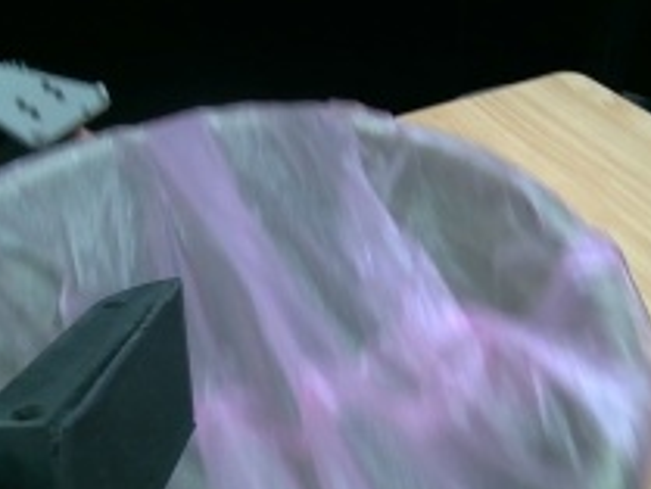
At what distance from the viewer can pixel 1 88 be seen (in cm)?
34.6

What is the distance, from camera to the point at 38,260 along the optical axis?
243mm

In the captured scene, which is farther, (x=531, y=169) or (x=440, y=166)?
(x=531, y=169)

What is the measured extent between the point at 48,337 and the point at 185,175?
7.5cm

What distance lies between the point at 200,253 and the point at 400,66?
1411 millimetres

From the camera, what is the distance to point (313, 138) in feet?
0.820

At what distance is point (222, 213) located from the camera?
25.0 cm

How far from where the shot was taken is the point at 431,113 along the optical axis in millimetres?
658

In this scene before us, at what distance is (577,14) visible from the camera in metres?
1.615

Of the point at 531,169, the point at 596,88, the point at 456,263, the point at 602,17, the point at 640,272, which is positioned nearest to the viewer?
the point at 456,263

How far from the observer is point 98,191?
250mm

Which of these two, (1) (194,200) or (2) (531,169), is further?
(2) (531,169)

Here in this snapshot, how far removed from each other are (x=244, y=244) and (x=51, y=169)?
70 mm

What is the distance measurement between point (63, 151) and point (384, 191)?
4.44 inches

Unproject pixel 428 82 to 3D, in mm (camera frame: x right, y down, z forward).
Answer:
(250, -391, 1633)

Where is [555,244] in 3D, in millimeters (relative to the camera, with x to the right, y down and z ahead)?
(70, 0, 199)

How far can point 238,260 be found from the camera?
24.5 cm

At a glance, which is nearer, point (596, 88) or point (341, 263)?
point (341, 263)

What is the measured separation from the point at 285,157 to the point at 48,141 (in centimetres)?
15.8

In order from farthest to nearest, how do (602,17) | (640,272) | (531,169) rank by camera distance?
(602,17) → (531,169) → (640,272)

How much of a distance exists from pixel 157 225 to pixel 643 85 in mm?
1708

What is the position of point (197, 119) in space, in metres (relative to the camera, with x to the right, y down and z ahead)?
(-0.046, -0.046, 0.255)

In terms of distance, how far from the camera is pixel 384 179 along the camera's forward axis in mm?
241
